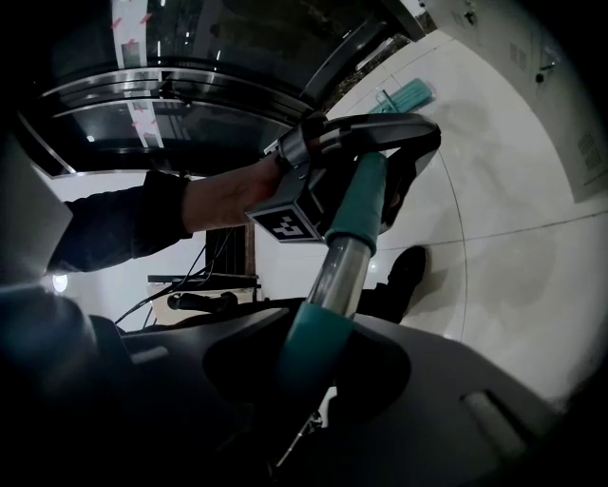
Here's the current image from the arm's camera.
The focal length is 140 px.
Prompt: From this vantage point, how far off is the point at <372, 281>? Give it in cm. Just the number.
Response: 54.1

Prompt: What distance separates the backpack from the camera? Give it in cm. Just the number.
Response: no backpack in view

Prompt: Camera distance of the point at <298, 111>? Give it in cm. Just the number.
Response: 89.8

Prompt: Locate a dark shoe and estimate the distance from the camera (cm).
Response: <404, 277>, 40.1 centimeters

